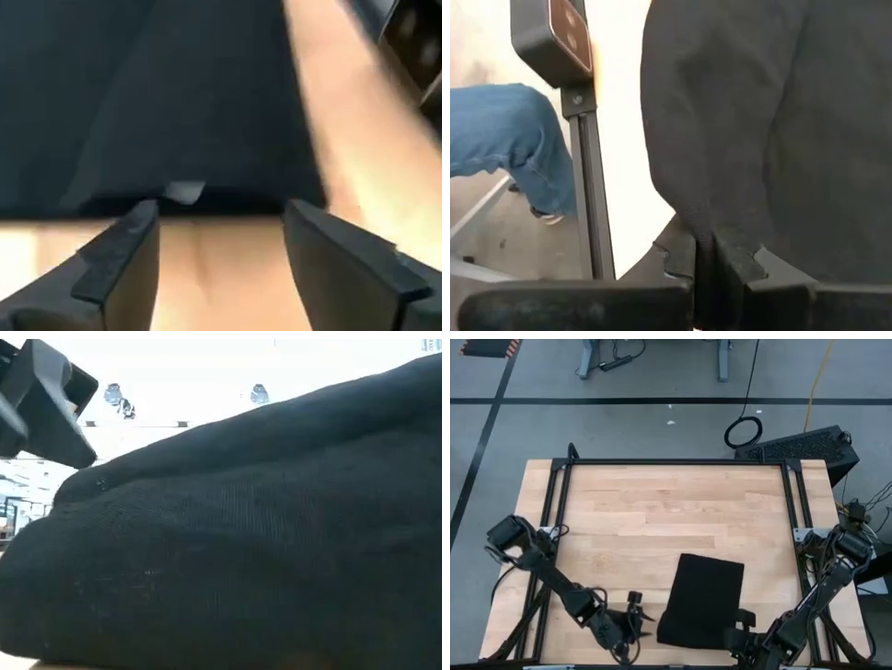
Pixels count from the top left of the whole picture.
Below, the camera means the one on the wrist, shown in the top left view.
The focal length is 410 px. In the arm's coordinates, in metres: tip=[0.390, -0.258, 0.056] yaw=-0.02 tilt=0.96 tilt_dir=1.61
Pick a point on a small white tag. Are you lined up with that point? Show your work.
Small white tag: at (184, 191)
Going straight down, the gripper lands at: (222, 298)
Offset right in the picture ≈ -0.014 m
Offset up in the picture ≈ 0.036 m
Picture right, in the arm's axes = (cos(yaw), sin(yaw)) = (cos(-0.02), sin(-0.02)) = (1.000, -0.020)
Picture up, in the arm's axes = (-sin(yaw), cos(yaw)) = (0.020, 1.000)
Move = offset right × picture right + offset up × picture up = -0.014 × (1.000, -0.020) + 0.036 × (0.020, 1.000) = (-0.013, 0.036) m
Target = tip + move = (0.390, -0.258) + (-0.013, 0.036) = (0.377, -0.222) m
Distance to move = √((-0.013)² + 0.036²) = 0.038 m
Lined up (within 0.02 m)? 0.038 ≥ 0.02, so no
